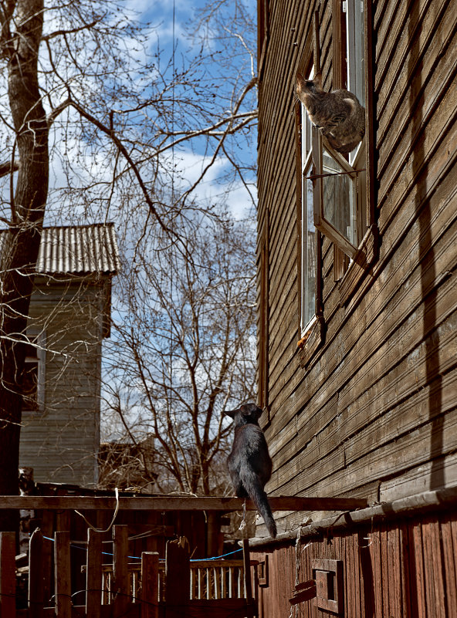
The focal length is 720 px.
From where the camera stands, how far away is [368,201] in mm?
4121

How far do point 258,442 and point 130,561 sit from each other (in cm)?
713

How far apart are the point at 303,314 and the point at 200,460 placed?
40.7ft

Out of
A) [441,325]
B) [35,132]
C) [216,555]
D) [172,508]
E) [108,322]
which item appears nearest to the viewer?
[441,325]

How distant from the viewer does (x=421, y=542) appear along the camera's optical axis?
2.79 metres

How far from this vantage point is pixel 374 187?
13.4 ft

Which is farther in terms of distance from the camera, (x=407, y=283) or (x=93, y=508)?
(x=93, y=508)

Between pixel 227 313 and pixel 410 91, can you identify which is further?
pixel 227 313

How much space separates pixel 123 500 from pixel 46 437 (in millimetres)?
14904

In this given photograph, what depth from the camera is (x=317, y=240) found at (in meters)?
5.61

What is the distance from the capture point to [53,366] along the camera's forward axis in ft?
63.0

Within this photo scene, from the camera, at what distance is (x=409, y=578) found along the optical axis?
2.94m

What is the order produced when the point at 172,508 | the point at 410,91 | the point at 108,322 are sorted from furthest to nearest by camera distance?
the point at 108,322, the point at 172,508, the point at 410,91

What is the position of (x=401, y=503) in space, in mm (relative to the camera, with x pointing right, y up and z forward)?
(683, -767, 2850)

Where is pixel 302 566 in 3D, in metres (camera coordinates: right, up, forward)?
(0.53, -1.86, 5.21)

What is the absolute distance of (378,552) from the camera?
3.34 metres

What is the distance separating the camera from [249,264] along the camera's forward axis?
66.4 ft

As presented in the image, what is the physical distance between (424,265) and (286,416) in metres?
4.49

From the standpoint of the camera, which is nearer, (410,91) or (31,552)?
(410,91)

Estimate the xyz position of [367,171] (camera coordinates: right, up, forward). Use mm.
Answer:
(801, 790, 4152)

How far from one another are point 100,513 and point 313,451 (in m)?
6.03

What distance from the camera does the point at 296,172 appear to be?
6852mm

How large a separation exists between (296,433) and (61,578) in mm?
2822
